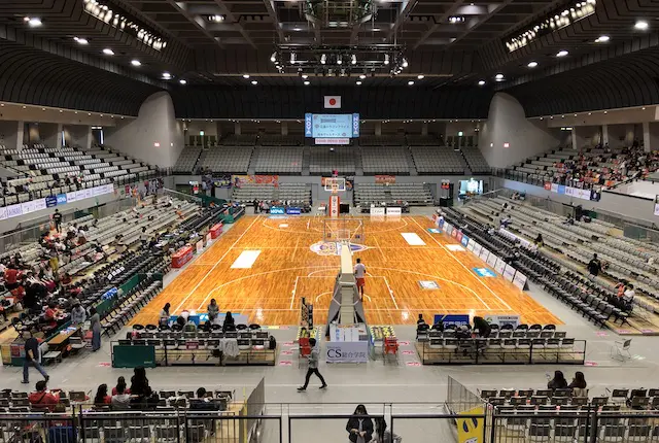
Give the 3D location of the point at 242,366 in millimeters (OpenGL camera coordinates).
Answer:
(-2424, -4030, -14094)

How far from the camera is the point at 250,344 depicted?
1419cm

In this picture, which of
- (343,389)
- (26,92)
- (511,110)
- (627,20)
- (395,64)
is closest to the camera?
(343,389)

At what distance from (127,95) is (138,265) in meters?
24.7

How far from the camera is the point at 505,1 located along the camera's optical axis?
21141 millimetres

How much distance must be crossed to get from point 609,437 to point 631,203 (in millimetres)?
21469

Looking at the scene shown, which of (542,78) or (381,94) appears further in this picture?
(381,94)

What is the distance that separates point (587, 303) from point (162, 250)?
19.4 m

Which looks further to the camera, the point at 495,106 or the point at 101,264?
the point at 495,106

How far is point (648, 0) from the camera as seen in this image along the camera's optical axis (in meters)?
17.2

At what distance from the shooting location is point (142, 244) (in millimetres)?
27031

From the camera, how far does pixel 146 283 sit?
20766mm

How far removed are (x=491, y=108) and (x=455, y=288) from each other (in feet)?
102

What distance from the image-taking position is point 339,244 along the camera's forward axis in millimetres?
30562

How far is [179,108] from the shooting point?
159 ft

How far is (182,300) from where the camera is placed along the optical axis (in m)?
20.1

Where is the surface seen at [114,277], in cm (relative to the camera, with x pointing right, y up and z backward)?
(-867, -227, -2044)

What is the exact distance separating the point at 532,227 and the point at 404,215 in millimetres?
12881

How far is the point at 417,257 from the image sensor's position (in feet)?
91.2

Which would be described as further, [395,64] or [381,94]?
[381,94]

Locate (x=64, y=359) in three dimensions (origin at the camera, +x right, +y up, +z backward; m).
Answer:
(-7.56, -3.92, -14.42)

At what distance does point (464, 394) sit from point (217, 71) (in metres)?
30.9

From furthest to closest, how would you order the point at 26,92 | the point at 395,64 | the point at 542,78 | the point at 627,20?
the point at 542,78 → the point at 26,92 → the point at 395,64 → the point at 627,20
